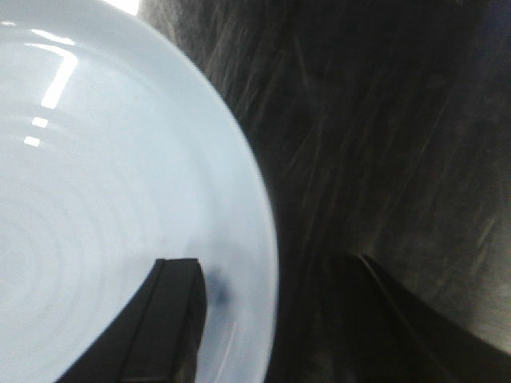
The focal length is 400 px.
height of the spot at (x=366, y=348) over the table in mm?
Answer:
66mm.
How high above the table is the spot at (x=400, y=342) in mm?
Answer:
65mm.
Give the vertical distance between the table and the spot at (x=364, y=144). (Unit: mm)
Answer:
0mm.
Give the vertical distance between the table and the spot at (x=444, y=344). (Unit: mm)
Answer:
67mm.
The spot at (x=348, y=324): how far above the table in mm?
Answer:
59mm.
